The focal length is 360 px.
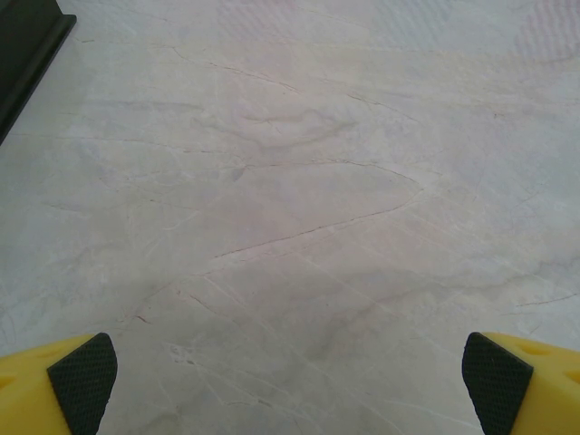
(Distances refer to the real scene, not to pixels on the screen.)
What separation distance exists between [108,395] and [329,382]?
7.9 centimetres

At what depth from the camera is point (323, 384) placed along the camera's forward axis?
0.445 feet

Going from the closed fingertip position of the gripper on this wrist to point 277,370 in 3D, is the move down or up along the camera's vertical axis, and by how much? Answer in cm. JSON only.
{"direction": "down", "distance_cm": 2.4}

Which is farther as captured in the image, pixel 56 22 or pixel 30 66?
pixel 56 22

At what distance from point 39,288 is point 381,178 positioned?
0.174 m

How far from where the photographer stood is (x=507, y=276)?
0.550ft

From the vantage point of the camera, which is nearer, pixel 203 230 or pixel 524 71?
pixel 203 230

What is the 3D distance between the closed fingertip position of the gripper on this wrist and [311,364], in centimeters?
5.3

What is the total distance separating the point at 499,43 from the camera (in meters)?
0.299

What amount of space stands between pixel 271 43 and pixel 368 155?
0.439 feet

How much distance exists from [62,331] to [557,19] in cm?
45.7

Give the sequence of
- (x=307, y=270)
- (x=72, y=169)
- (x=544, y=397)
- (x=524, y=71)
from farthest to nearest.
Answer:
(x=524, y=71) → (x=72, y=169) → (x=307, y=270) → (x=544, y=397)

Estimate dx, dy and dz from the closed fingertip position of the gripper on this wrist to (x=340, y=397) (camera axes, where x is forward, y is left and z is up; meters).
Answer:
(0.041, -0.020, -0.032)

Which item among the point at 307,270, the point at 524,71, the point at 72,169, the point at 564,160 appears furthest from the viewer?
the point at 524,71

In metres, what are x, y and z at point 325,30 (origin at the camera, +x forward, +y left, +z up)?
(0.295, -0.034, 0.157)

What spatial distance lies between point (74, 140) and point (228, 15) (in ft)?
0.577

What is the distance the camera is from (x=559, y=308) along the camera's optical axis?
6.28 inches

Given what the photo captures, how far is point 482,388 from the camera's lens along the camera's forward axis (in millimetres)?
85

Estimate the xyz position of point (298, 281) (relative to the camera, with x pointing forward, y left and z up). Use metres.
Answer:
(0.160, -0.006, -0.028)

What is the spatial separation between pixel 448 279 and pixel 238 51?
0.217m

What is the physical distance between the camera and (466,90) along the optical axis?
0.839 feet

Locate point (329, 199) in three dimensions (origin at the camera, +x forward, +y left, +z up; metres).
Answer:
(0.188, -0.024, 0.010)

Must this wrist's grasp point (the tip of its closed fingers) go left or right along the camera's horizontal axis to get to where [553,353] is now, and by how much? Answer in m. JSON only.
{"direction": "right", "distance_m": 0.056}

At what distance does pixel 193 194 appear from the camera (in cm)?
18.5

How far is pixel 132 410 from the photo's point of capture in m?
0.127

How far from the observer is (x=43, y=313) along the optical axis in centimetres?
14.5
